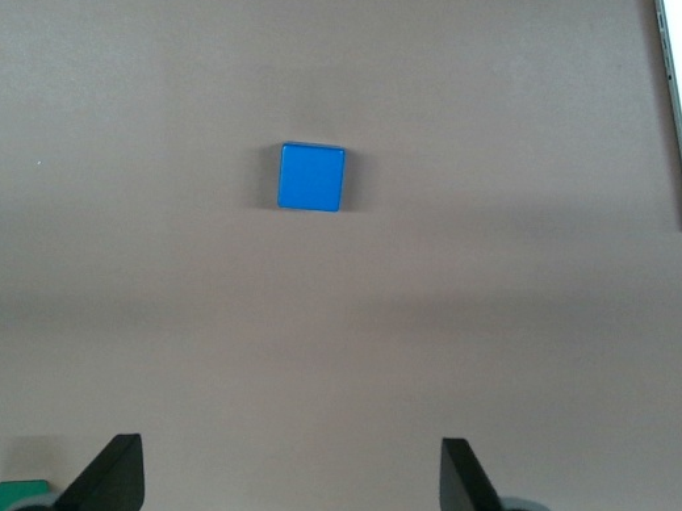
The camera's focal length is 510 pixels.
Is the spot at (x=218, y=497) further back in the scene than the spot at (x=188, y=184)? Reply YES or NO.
YES
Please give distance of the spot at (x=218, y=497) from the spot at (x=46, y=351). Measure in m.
roughly 0.230 m
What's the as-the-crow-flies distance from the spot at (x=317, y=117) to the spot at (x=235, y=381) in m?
roughly 0.262 m
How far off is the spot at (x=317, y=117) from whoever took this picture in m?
roughly 0.436 m
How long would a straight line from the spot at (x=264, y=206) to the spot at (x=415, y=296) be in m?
roughly 0.163 m
